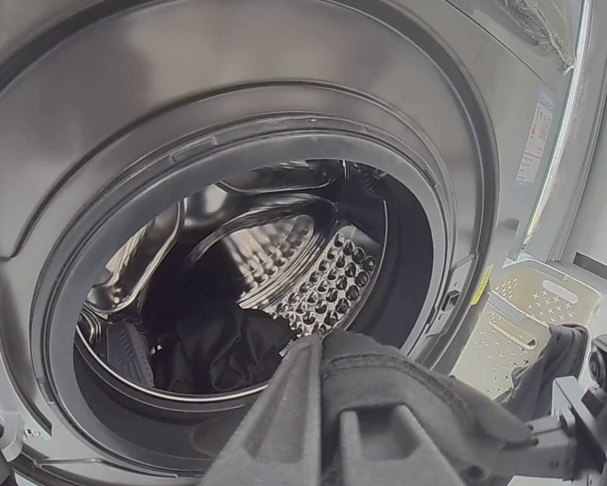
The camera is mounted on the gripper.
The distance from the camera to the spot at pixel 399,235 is 32.1 cm.
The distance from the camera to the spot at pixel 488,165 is 25.1 cm.
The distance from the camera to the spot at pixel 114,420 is 21.1 cm.
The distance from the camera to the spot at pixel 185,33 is 10.8 cm.
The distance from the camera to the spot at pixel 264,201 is 50.2 cm.
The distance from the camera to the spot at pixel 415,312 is 31.3 cm.
